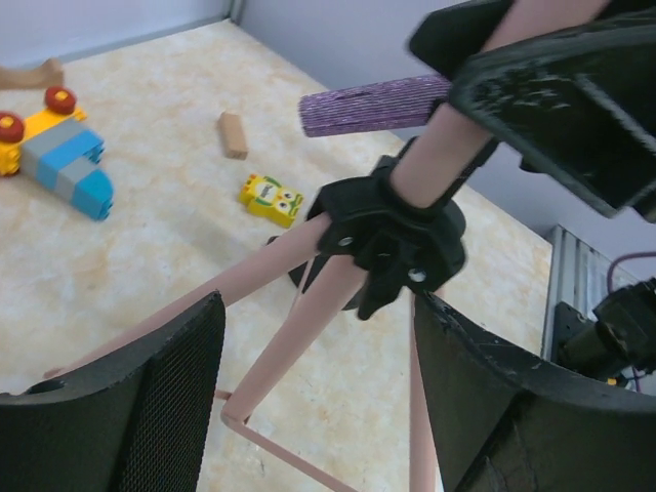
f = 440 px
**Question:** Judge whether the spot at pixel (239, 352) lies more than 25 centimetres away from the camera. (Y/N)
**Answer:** Y

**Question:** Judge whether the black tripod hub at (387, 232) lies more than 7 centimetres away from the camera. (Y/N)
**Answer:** Y

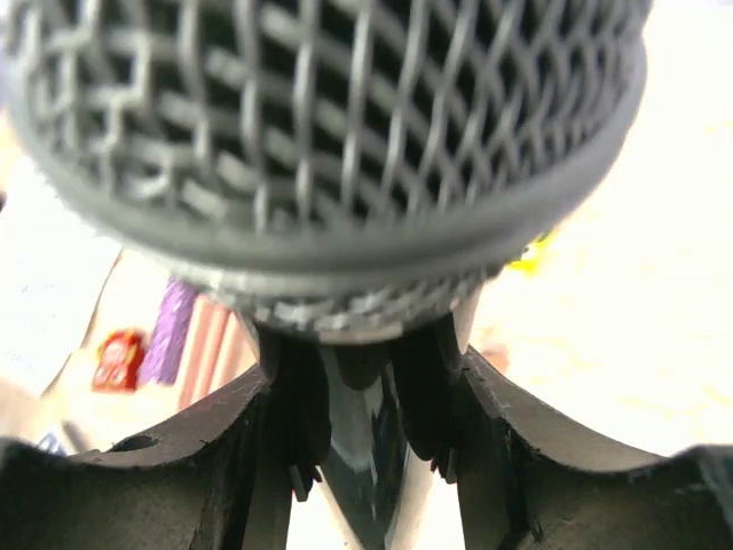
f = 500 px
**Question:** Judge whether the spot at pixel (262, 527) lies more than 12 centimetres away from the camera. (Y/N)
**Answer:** N

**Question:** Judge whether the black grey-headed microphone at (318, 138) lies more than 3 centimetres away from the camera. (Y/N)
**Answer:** Y

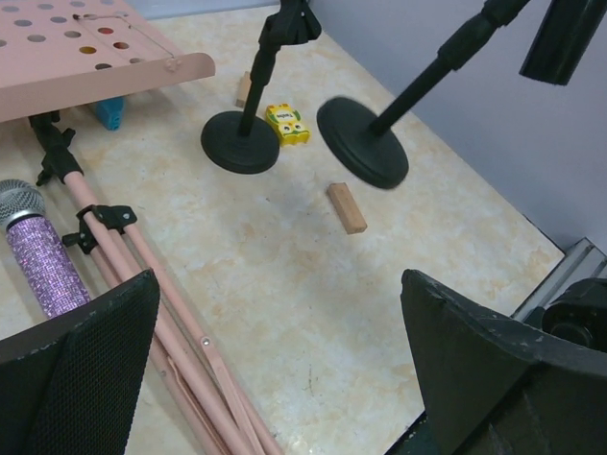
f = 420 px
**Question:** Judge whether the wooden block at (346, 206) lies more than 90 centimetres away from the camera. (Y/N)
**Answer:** N

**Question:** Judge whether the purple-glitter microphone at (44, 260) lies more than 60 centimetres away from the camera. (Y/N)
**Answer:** N

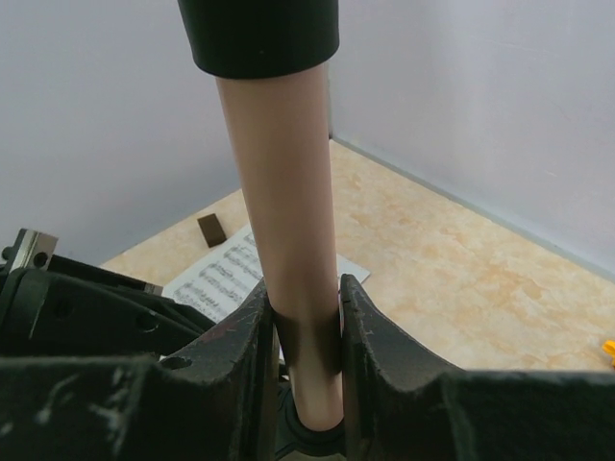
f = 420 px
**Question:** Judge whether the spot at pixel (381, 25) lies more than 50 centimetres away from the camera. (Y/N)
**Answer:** Y

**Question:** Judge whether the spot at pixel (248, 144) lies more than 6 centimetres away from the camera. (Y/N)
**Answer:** Y

